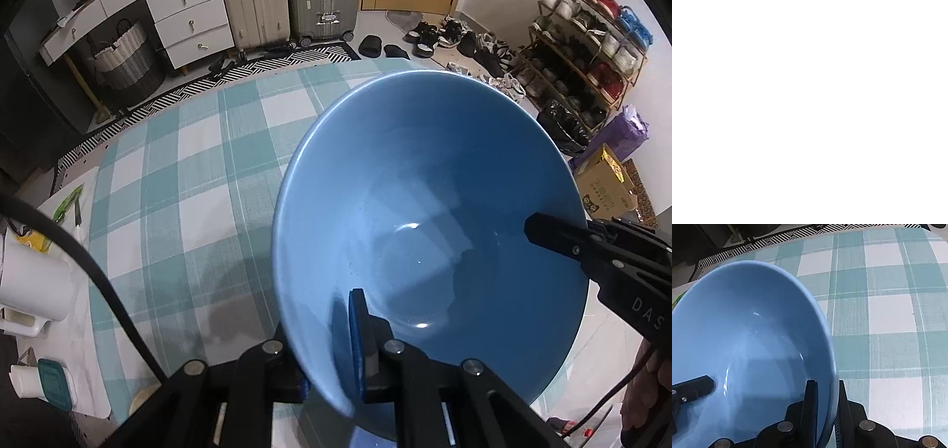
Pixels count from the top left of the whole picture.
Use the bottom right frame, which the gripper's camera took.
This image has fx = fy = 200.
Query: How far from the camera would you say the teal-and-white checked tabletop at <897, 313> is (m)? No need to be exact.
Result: 0.31
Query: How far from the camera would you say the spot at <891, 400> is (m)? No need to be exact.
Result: 0.26
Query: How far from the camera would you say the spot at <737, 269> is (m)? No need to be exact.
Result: 0.15
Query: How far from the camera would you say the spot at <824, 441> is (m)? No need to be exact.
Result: 0.10
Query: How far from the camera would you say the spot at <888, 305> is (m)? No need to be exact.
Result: 0.33
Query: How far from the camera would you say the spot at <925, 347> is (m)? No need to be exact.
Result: 0.27
